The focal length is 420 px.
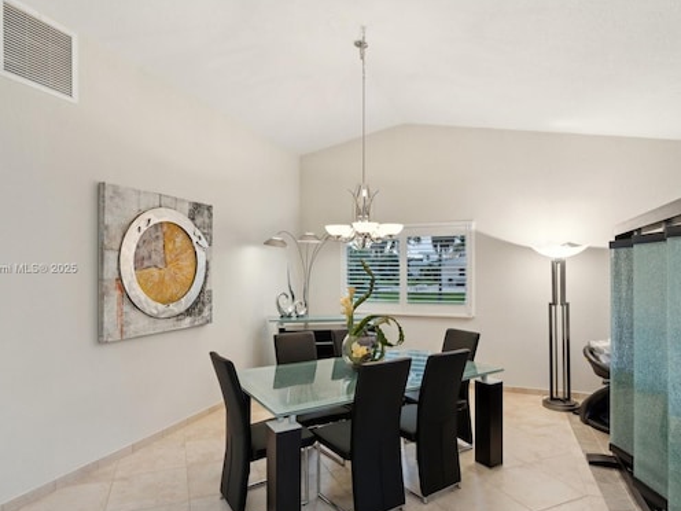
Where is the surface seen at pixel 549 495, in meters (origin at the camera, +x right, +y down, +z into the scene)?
(1.34, 1.54, 2.66)

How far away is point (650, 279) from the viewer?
84.0 inches

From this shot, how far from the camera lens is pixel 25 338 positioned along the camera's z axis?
2.61 m

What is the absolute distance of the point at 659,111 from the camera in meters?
3.73

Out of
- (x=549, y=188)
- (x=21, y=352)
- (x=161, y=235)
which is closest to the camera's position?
(x=21, y=352)

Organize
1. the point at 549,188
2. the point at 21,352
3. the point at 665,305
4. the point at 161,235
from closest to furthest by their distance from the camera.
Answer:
the point at 665,305
the point at 21,352
the point at 161,235
the point at 549,188

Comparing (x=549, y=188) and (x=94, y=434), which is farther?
(x=549, y=188)

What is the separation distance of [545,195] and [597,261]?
36.6 inches

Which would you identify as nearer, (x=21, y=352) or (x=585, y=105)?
(x=21, y=352)

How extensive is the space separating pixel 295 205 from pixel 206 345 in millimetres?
2524

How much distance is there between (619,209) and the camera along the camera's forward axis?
4.63m

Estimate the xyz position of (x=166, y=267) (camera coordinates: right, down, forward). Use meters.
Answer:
(-1.50, 0.10, 3.65)

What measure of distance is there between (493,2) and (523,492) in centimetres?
307

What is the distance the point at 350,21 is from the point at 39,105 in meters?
2.13

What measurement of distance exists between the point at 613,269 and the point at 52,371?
12.1ft

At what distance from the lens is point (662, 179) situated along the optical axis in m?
4.48

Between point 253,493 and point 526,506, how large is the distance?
5.60ft

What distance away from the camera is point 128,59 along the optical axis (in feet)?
11.1

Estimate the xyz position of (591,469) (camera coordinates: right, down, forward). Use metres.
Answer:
(1.84, 1.57, 3.06)

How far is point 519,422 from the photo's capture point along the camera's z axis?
158 inches

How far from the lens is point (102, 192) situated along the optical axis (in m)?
3.12

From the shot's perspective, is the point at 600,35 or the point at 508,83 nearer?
the point at 600,35

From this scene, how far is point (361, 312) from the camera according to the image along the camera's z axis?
229 inches
